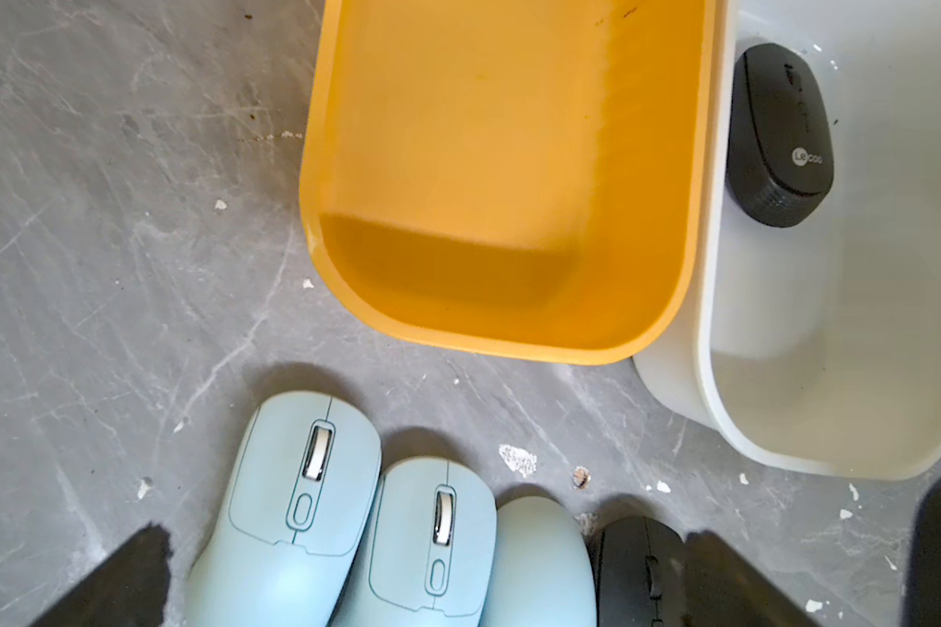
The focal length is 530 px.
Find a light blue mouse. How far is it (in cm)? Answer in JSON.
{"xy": [272, 566], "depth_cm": 19.6}
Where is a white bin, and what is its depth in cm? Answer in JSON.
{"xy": [812, 351], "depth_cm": 31.3}
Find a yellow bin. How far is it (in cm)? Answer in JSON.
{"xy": [505, 157], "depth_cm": 26.9}
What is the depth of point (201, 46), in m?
0.235
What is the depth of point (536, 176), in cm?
27.2
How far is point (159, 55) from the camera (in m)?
0.230
